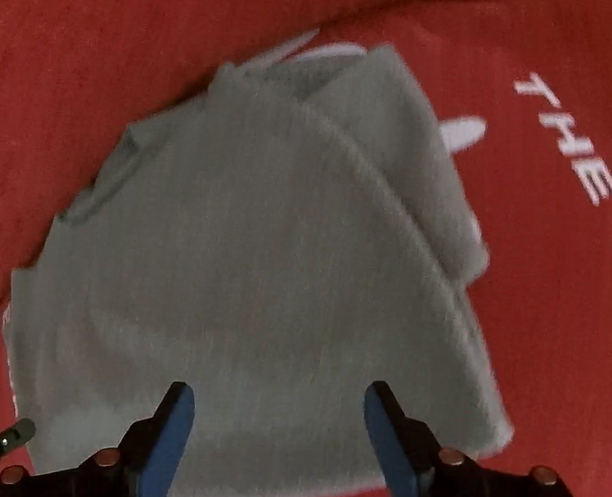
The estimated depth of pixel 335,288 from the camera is 20 cm.
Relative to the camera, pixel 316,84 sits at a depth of 23 cm.
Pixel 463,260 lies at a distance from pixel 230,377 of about 16 cm.
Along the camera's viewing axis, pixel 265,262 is 22 cm out.
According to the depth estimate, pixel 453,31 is 23 cm from the camera.
